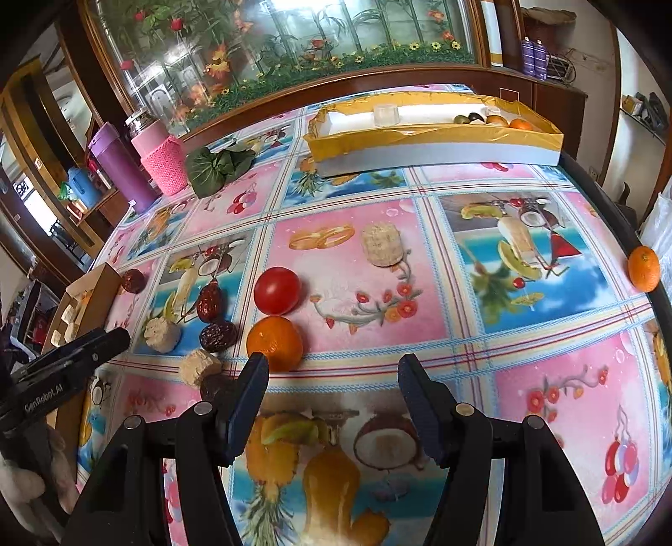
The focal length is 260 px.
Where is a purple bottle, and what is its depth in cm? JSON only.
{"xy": [134, 179], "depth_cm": 37.7}
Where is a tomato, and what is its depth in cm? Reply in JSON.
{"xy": [278, 285], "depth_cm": 15.5}
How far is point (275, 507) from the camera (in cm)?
9.8
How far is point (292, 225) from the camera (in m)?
0.222
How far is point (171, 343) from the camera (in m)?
0.176
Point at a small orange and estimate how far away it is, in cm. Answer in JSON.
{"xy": [274, 336], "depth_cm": 13.3}
